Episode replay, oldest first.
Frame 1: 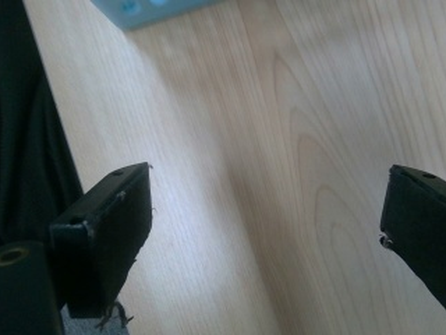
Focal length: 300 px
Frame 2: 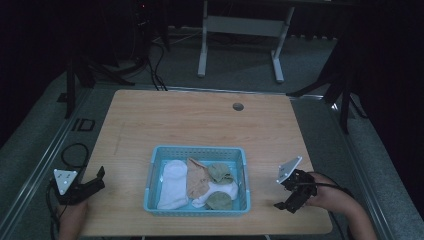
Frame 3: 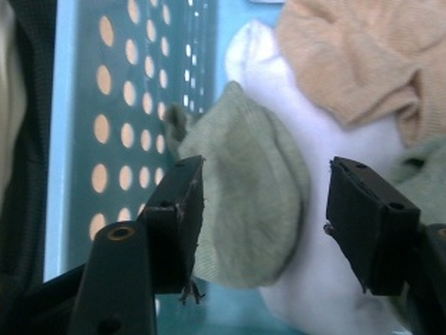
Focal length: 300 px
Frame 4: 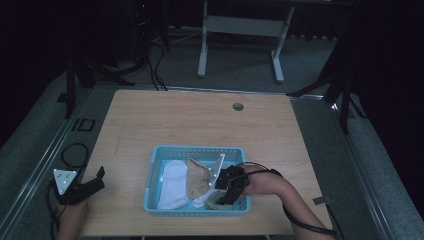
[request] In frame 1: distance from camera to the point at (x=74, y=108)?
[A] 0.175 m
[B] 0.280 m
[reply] A
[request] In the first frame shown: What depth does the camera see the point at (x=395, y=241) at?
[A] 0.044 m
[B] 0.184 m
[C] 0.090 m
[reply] C
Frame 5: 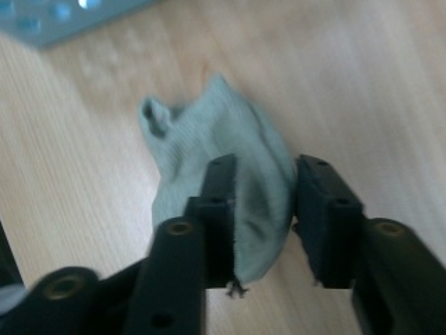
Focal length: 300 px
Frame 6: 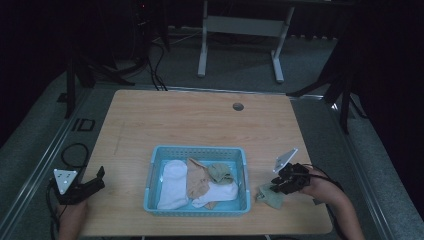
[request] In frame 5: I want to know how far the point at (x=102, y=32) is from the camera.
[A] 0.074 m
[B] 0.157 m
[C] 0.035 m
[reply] B
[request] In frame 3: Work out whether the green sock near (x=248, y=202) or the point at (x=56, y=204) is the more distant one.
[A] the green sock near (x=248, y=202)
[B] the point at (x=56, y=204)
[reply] A
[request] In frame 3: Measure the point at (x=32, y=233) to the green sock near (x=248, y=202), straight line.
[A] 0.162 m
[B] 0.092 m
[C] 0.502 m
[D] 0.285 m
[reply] A
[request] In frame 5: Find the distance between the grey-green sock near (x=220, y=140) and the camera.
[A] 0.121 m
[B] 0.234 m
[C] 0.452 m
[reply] A
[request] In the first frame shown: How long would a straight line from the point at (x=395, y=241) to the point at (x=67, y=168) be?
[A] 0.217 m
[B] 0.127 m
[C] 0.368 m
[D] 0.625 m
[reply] A
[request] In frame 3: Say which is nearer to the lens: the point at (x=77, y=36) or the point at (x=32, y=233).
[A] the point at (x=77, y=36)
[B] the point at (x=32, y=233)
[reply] A
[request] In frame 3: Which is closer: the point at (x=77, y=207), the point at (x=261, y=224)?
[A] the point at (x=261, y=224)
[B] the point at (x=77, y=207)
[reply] B
